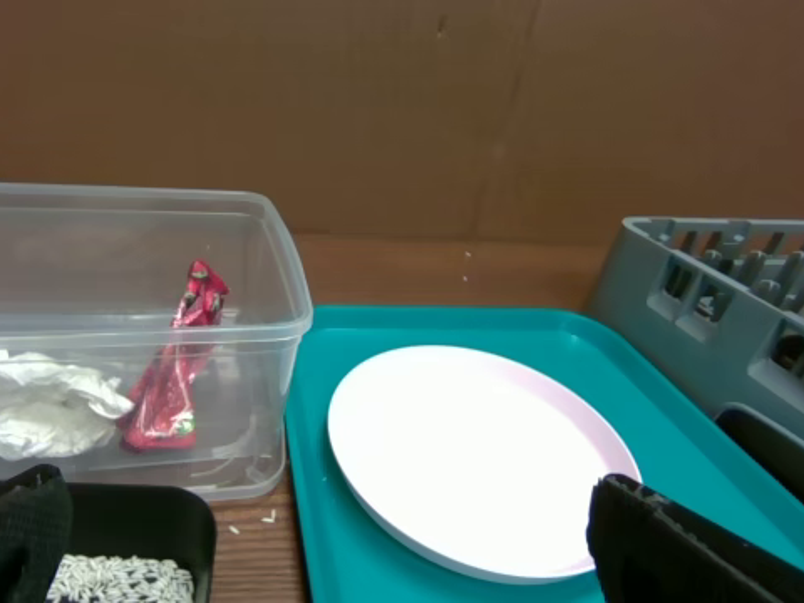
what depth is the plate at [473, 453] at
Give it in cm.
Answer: ~33.6 cm
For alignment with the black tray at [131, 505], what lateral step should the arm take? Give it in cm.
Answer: 8.9 cm to the left
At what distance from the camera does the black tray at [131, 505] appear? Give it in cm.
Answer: ~24.2 cm
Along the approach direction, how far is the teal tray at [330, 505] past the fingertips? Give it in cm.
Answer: ~14.9 cm
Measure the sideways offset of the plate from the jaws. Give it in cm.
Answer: 8.8 cm to the right
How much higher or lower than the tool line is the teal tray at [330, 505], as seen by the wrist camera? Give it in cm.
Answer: 15.9 cm down
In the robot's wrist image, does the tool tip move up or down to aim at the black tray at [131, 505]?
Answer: down
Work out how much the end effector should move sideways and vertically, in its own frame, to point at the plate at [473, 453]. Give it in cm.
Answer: 8.8 cm to the right; 15.9 cm down
